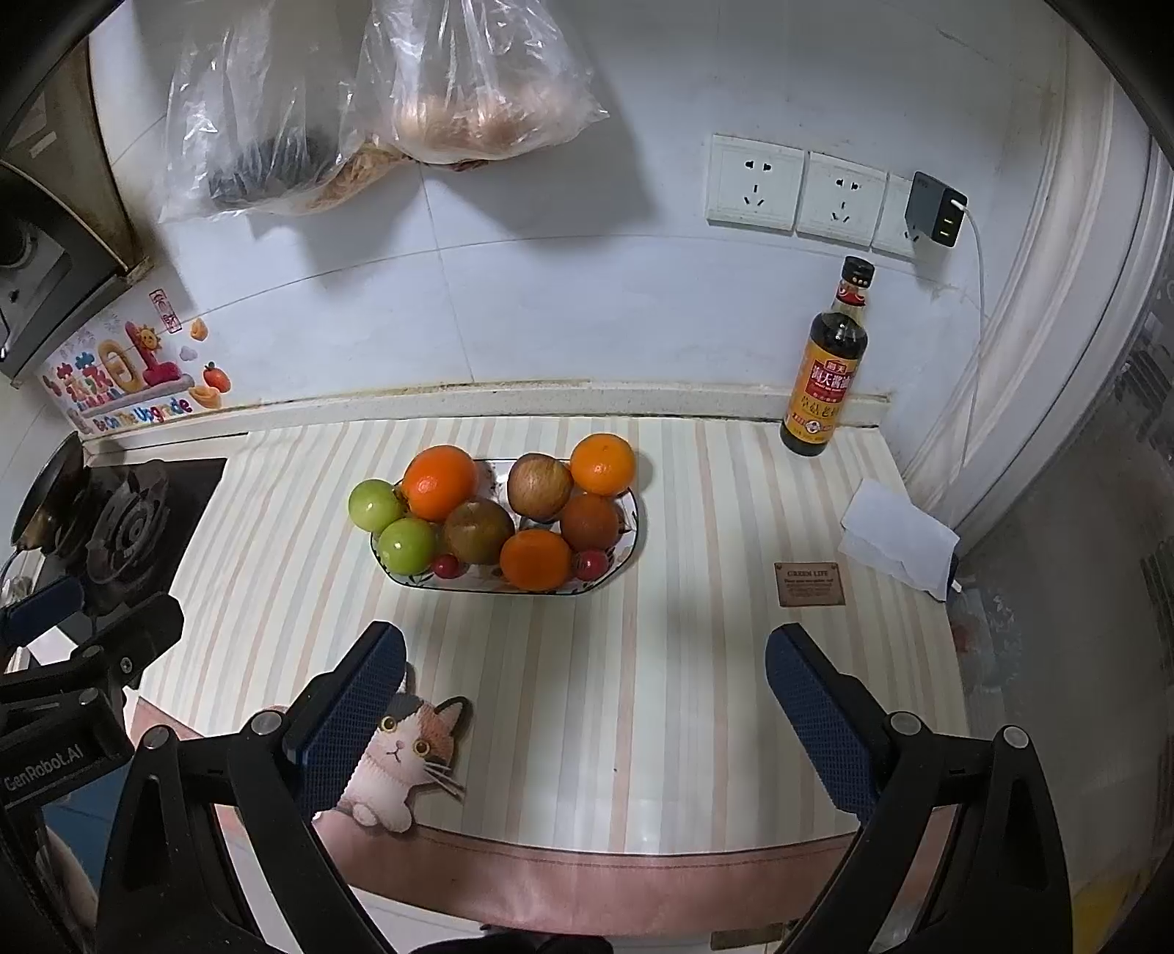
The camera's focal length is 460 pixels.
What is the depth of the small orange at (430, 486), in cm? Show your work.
Real span ≈ 7.5 cm
Edges: (409, 505), (468, 455)
Span in pixels = √((468 - 409)² + (505 - 455)²) = 77 px
Distance = focal length · real span / span in pixels = 460 · 7.5 / 77 = 44.8 cm
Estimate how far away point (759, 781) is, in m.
0.297
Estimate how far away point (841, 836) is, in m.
0.254
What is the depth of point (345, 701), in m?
0.078
